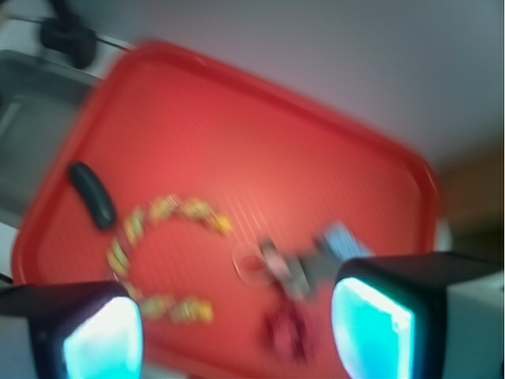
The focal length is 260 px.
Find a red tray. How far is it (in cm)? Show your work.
Location: (177, 122)
Endpoints: (157, 361), (302, 98)
Apparent size = sqrt((302 - 157)^2 + (361 - 98)^2) = 300 px
Physical size ≈ 30.1 cm
Depth = focal length * physical size / apparent size = 260 * 30.1 / 300 = 26.1 cm
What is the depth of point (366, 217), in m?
0.288
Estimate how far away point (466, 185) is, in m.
0.282
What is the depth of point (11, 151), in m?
0.239
